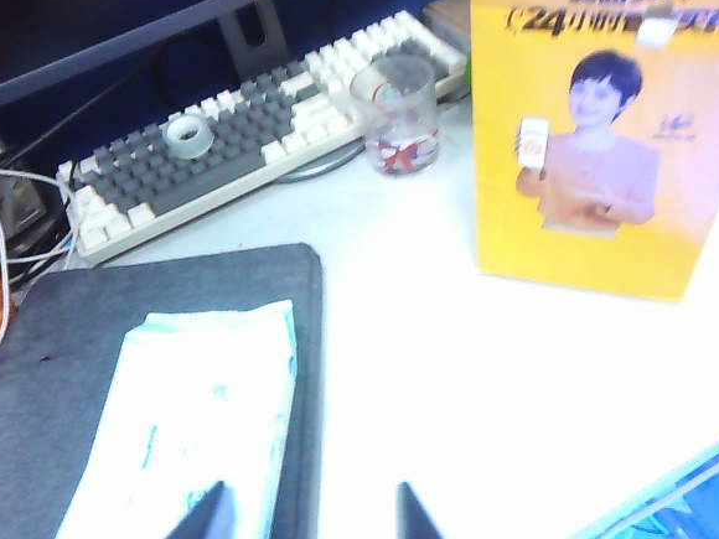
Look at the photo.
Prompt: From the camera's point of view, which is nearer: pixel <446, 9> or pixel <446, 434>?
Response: pixel <446, 434>

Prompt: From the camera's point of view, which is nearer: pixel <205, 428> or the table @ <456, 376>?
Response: pixel <205, 428>

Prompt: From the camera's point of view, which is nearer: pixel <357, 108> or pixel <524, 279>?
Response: pixel <524, 279>

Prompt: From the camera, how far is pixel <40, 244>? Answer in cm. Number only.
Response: 56.5

